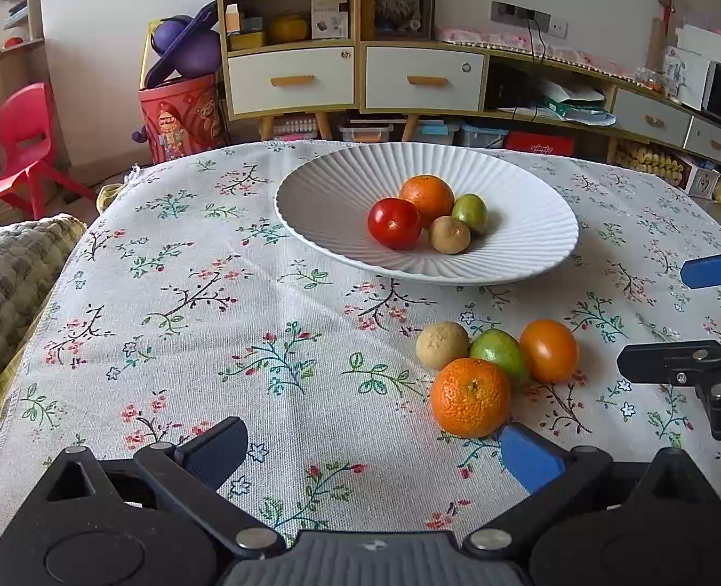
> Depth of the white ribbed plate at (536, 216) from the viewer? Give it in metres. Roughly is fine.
Looks like 0.27 metres.
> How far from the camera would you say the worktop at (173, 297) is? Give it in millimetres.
Looks like 238 millimetres.
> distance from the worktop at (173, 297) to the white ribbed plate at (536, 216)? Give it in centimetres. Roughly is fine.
Estimated: 26 centimetres.
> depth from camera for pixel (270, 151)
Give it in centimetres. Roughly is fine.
About 41 centimetres.
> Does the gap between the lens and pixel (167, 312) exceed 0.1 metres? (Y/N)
Y
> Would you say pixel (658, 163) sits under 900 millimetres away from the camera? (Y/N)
N
